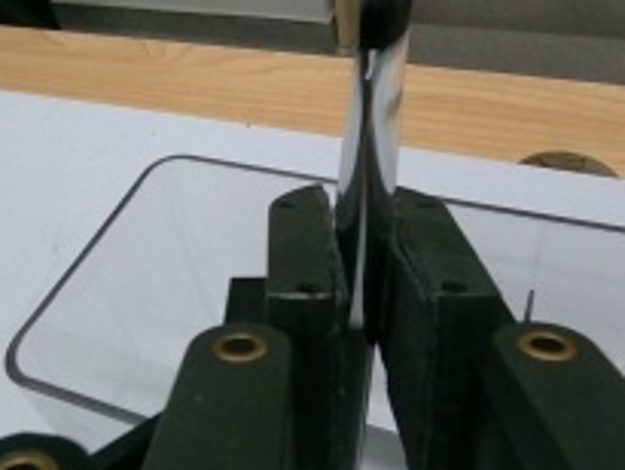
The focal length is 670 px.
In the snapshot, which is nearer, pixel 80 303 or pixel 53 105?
pixel 80 303

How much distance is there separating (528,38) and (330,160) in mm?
1289

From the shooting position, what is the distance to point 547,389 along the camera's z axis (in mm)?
63

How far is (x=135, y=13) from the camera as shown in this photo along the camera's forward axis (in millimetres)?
1619

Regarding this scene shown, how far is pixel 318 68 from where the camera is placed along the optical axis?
1.264 feet

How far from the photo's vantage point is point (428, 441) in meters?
0.081

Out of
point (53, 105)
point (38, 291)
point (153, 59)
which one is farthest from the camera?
point (153, 59)

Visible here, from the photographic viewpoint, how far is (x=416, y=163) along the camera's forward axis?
11.36 inches

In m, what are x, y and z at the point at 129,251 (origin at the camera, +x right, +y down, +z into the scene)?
(-0.039, 0.004, 0.142)

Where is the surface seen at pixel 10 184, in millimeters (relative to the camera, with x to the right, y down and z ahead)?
(-145, -24, 312)

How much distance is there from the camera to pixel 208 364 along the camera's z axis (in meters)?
0.068

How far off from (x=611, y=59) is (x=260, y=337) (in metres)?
1.457

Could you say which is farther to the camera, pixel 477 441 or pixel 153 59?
pixel 153 59

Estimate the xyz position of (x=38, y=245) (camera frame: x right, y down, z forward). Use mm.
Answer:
(-118, 4, 281)

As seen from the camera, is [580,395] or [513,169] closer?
[580,395]

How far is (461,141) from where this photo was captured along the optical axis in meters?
0.327

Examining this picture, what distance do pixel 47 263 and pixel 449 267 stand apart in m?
0.229

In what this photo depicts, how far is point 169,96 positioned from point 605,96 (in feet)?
0.781

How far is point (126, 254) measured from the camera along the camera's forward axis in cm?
14.1

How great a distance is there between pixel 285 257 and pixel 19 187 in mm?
262

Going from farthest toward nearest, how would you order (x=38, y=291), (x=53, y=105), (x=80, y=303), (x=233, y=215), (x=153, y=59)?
(x=153, y=59), (x=53, y=105), (x=38, y=291), (x=233, y=215), (x=80, y=303)

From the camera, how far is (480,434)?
0.078m

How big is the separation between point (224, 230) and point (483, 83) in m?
0.245
